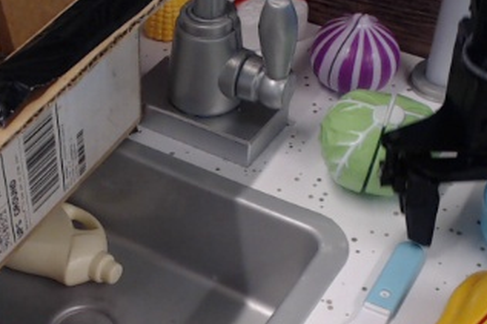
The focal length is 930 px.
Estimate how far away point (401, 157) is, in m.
0.47
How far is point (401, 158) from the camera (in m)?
0.47
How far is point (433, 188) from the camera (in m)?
0.45
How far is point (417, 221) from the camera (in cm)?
47.1
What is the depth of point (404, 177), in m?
0.46
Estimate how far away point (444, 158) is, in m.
0.46
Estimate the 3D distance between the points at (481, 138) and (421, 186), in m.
0.04
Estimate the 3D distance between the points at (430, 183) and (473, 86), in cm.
5.1
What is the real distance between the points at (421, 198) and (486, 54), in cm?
7.8
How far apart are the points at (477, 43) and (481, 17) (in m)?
0.01
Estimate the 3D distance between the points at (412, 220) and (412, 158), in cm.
3.4
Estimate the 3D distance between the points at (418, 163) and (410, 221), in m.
0.03
